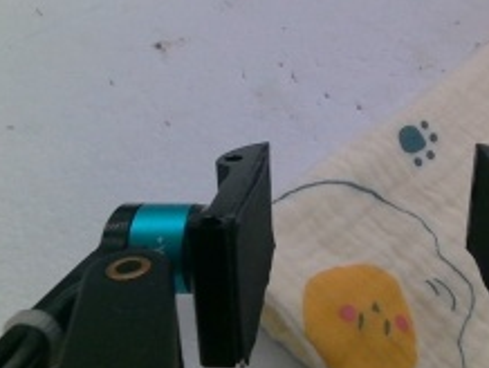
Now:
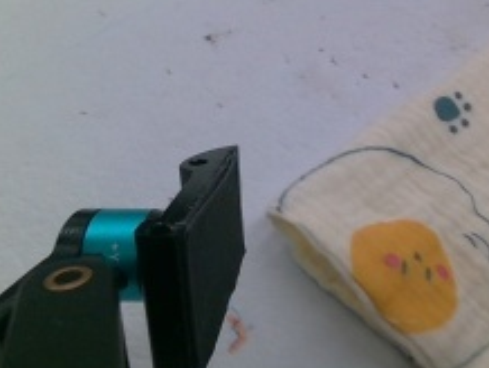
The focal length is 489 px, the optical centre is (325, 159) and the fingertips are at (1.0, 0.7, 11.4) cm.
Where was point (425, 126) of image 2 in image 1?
[388, 158]
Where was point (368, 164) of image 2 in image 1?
[327, 201]
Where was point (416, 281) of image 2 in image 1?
[373, 336]
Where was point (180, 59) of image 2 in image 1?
[125, 69]
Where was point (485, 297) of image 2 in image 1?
[447, 351]
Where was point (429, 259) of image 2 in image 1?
[388, 309]
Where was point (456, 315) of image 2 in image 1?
out of view
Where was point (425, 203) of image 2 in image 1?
[386, 244]
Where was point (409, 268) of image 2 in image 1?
[366, 321]
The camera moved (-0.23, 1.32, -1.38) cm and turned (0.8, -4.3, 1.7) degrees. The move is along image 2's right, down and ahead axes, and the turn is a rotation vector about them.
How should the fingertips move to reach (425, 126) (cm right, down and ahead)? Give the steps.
In image 1: (388, 158)
Lens distortion: small
With the camera's turn undone = (388, 158) rotated by (-0.8, 4.3, -1.7) degrees = (426, 162)
Parallax in y = 162 − 126 = 36 px
Pixels from centre = 162 − 159 = 3 px
Depth = (focal length × move down − pixels from centre × move ahead) ÷ parallax = (489 × 1.32 − 3 × (-1.38)) ÷ 36 = (645.48 − (-4.14)) ÷ 36 = 649.62 ÷ 36 = 18.0 cm
Right of the camera = (x − centre x) × depth ÷ focal length = (425 − 325) × 18.0 ÷ 489 = 3.7 cm
Down from the camera = (y − centre y) × depth ÷ focal length = (126 − 159) × 18.0 ÷ 489 = -1.2 cm
From the fingertips = (right, down, depth) − fingertips = (3.7, -1.2, 18.0) − (1.0, 0.7, 11.4) = (2.7, -1.9, 6.6) cm
Between the fingers? no
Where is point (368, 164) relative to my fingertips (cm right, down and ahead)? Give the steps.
In image 1: (327, 201)
Lens distortion: small
With the camera's turn undone = (327, 201) rotated by (-0.8, 4.3, -1.7) degrees = (365, 207)
Parallax in y = 207 − 164 = 43 px
Pixels from centre = 207 − 159 = 48 px
Depth = (focal length × move down − pixels from centre × move ahead) ÷ parallax = (489 × 1.32 − 48 × (-1.38)) ÷ 43 = (645.48 − (-66.24)) ÷ 43 = 711.72 ÷ 43 = 16.6 cm
Right of the camera = (x − centre x) × depth ÷ focal length = (368 − 325) × 16.6 ÷ 489 = 1.5 cm
Down from the camera = (y − centre y) × depth ÷ focal length = (164 − 159) × 16.6 ÷ 489 = 0.2 cm
From the fingertips = (right, down, depth) − fingertips = (1.5, 0.2, 16.6) − (1.0, 0.7, 11.4) = (0.5, -0.5, 5.2) cm
Between the fingers? no
